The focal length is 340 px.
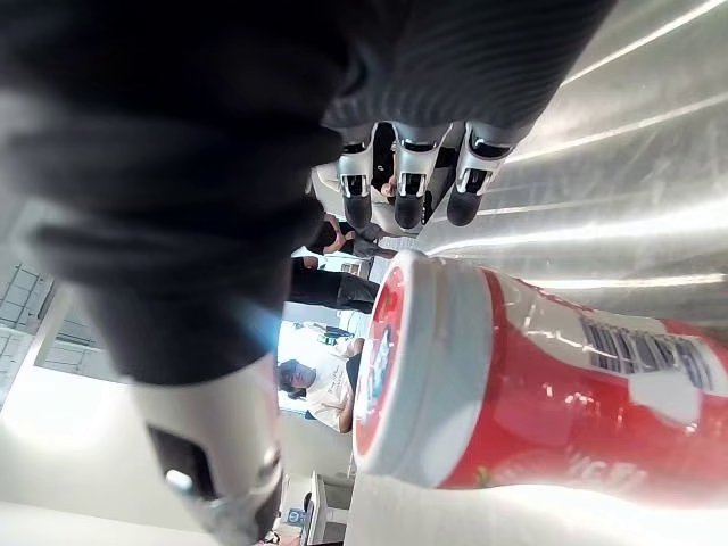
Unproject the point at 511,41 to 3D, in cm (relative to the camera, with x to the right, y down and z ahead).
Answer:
(2.9, -4.6, 6.3)

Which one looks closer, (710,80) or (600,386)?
(600,386)

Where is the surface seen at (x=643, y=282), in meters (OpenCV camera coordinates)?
(0.123, -0.002, 0.146)

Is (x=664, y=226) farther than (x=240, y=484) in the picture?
Yes

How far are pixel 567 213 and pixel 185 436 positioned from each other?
0.220m

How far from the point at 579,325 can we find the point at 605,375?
0.012 m

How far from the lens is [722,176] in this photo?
0.122m

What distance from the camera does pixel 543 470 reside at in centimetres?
7.5

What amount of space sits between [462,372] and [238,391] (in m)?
0.044

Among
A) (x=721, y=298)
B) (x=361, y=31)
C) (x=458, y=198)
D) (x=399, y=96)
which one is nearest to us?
(x=361, y=31)

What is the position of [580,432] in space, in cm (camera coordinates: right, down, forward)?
(4.8, 3.1, 7.2)

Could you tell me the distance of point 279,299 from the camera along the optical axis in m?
0.065

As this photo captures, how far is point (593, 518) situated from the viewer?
5.73 inches

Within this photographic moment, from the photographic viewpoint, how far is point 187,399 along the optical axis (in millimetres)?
61

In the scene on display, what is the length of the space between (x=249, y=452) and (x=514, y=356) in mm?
58

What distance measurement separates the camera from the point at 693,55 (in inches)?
5.48

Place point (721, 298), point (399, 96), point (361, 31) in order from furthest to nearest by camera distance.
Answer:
1. point (721, 298)
2. point (399, 96)
3. point (361, 31)

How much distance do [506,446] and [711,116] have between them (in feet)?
0.520

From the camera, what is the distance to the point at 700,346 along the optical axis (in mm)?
85

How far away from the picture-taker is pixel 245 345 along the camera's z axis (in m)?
0.061

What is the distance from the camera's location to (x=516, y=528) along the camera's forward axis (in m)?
0.188

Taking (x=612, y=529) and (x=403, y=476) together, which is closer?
(x=403, y=476)

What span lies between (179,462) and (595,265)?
194mm
